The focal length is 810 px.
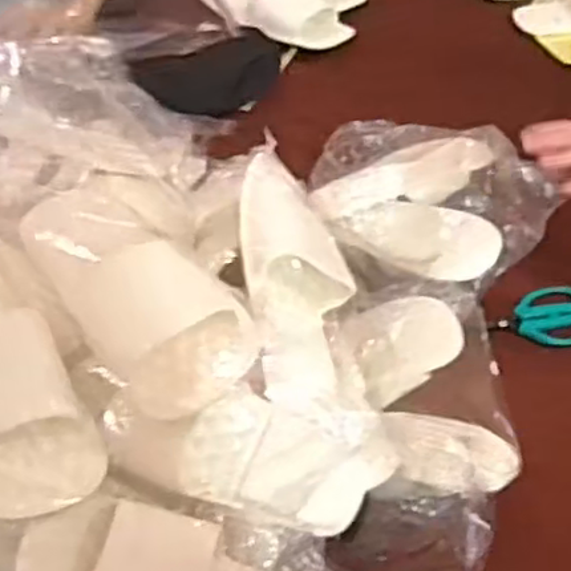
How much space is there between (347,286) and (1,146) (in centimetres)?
30.4

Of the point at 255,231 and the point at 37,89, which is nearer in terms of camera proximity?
the point at 255,231

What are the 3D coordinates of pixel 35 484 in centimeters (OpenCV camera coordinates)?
(-16.4, 13.2, 54.3)

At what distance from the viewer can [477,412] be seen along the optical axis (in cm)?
73.2

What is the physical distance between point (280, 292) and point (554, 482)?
316 millimetres

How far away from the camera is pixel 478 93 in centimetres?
125.0

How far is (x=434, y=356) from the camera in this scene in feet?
2.46

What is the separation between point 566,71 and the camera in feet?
4.03

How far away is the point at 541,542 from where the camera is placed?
0.71 meters

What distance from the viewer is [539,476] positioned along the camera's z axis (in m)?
0.73

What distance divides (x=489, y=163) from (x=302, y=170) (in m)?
0.27

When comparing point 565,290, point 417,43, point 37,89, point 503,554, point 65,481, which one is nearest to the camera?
point 65,481

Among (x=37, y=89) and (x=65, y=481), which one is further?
(x=37, y=89)

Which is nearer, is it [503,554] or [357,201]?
[503,554]

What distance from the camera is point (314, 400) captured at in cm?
64.0

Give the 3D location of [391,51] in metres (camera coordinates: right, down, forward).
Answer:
(0.169, -0.362, 1.311)

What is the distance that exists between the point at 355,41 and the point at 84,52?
465mm

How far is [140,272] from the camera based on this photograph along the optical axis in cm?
60.9

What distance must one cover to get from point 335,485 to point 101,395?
0.19m

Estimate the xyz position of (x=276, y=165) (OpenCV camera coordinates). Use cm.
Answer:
(-0.6, -10.6, 75.3)

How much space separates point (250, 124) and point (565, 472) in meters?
0.67

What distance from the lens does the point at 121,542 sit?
523 mm

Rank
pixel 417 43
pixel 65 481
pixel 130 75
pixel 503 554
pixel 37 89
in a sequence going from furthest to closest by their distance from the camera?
1. pixel 417 43
2. pixel 130 75
3. pixel 37 89
4. pixel 503 554
5. pixel 65 481
